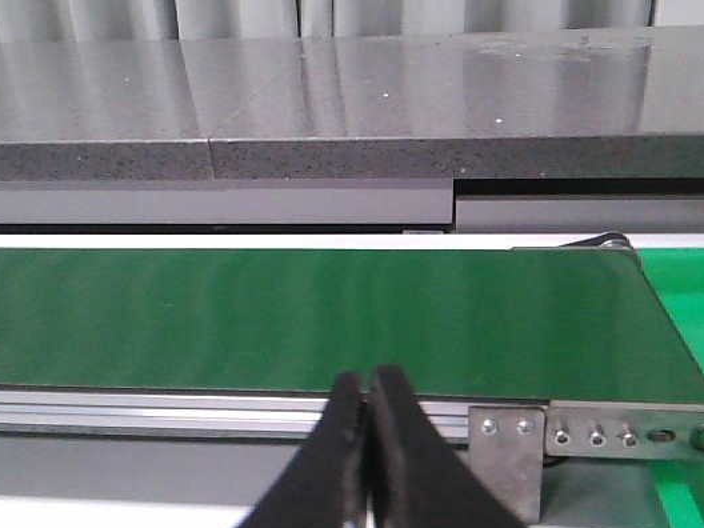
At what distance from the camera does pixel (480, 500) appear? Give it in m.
~0.074 meters
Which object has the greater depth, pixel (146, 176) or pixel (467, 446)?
pixel (146, 176)
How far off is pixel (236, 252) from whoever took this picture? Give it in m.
~0.442 meters
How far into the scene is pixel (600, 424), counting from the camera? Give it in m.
~0.289 meters
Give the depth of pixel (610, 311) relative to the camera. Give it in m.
~0.356 meters
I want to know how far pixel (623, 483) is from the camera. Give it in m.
~0.341 meters
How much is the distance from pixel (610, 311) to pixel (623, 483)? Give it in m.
~0.088 meters
